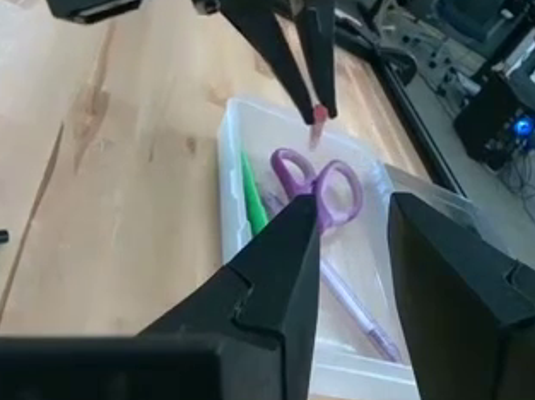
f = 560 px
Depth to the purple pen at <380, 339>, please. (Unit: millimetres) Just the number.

321

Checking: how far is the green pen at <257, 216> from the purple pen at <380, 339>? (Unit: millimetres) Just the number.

102

